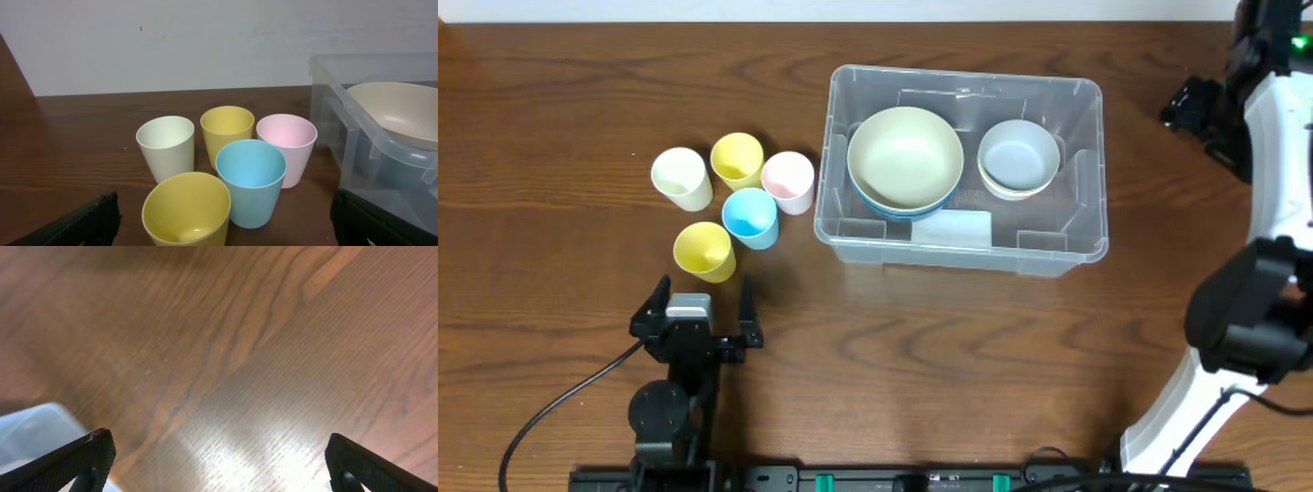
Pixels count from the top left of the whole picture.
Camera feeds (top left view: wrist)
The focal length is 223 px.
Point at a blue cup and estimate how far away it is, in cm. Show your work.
Position in the image: (249, 179)
Endpoints: (244, 139), (267, 222)
Size in the image = √((267 − 244)² + (222 − 139)²) = 86 px
True size ≈ 10.1 cm
Distance = focal length × true size / size in the image = 223 × 10.1 / 86 = 26.2 cm
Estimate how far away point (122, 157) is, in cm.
38.5
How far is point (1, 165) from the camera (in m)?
0.383
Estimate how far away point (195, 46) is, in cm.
55.0
